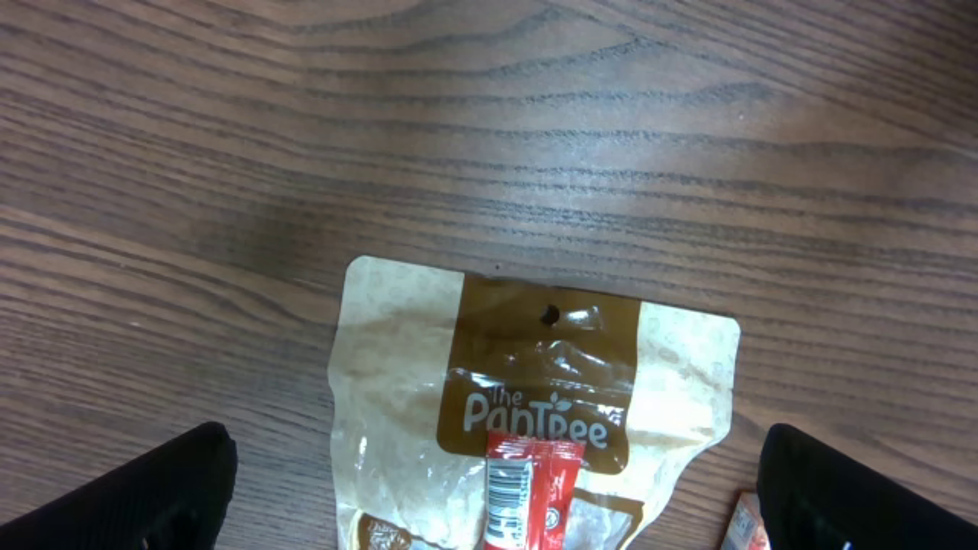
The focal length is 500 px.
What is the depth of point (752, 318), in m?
0.201
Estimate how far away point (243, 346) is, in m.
0.191
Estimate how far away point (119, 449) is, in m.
0.196
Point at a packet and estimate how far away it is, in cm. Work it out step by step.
Position in the image: (474, 353)
Edges: (336, 399), (693, 455)
Apparent span = sqrt((693 - 336)^2 + (455 - 399)^2) = 361 px
Physical span: about 13.8 cm
Distance from the camera = focal length * physical span / apparent span = 500 * 13.8 / 361 = 19.1 cm
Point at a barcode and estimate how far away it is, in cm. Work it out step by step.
Position in the image: (508, 472)
Edges: (487, 503), (528, 505)
Apparent span = sqrt((528 - 487)^2 + (505 - 503)^2) = 41 px
Physical span: about 1.4 cm
Distance from the camera = focal length * physical span / apparent span = 500 * 1.4 / 41 = 17.1 cm
